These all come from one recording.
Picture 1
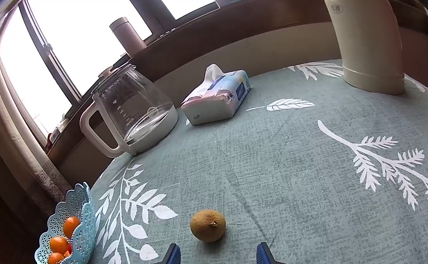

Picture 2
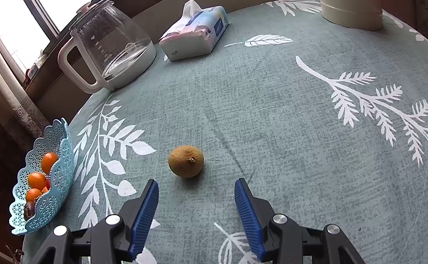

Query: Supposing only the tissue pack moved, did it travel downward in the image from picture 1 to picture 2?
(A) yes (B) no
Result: (B)
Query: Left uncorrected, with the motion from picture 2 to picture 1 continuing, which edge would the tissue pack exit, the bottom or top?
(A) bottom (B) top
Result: (A)
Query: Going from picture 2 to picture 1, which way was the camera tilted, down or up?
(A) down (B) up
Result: (B)
